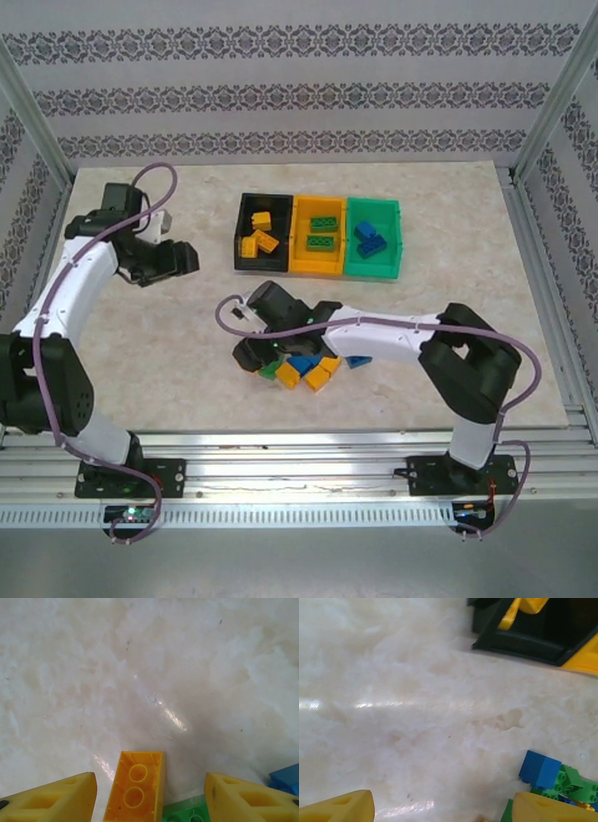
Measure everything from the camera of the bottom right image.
the black bin at (531, 642) relative offset (hand frame) - 91 millimetres to the right, 41 millimetres up, 176 millimetres forward
